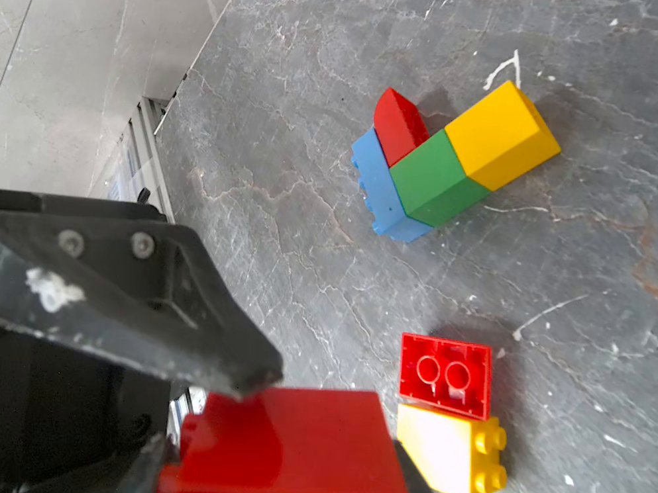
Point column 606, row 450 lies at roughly 211 millimetres from the camera.
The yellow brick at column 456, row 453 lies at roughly 222 millimetres from the camera.
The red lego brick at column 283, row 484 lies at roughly 82 millimetres from the camera.
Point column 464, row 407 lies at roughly 237 millimetres from the camera.
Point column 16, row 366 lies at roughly 115 millimetres from the camera.
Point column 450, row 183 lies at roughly 241 millimetres from the camera.
